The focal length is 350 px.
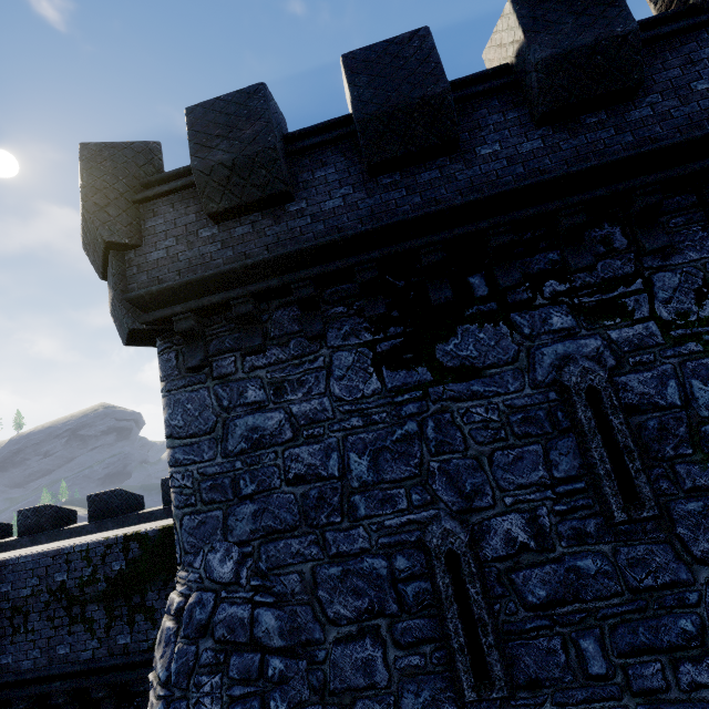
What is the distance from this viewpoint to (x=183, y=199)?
5.89 metres

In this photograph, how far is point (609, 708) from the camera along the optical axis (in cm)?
418

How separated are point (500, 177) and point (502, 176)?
1.3 inches

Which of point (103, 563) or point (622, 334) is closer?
point (622, 334)

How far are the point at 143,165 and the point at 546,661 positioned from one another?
376 inches

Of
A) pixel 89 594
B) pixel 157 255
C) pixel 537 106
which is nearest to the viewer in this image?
pixel 537 106

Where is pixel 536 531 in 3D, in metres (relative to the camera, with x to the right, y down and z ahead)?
(2.38, 2.31, 4.64)

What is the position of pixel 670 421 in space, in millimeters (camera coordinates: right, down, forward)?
(4133, 876, 4633)

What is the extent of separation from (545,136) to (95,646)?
13.1m

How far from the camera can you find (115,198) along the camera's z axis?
5812 millimetres

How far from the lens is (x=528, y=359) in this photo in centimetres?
505

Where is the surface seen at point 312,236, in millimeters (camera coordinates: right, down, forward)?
(-632, -1795, 5395)

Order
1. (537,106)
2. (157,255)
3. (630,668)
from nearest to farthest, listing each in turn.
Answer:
(630,668) < (537,106) < (157,255)

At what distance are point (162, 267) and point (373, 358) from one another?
370 centimetres

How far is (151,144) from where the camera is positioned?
6.47 m

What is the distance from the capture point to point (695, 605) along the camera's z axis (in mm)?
4238

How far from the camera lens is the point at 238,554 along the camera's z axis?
5137 mm

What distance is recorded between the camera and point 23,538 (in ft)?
42.2

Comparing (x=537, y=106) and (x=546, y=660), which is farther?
(x=537, y=106)

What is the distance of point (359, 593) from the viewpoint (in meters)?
4.82

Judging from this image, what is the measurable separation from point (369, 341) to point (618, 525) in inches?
159

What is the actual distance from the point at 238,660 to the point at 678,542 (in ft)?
18.8
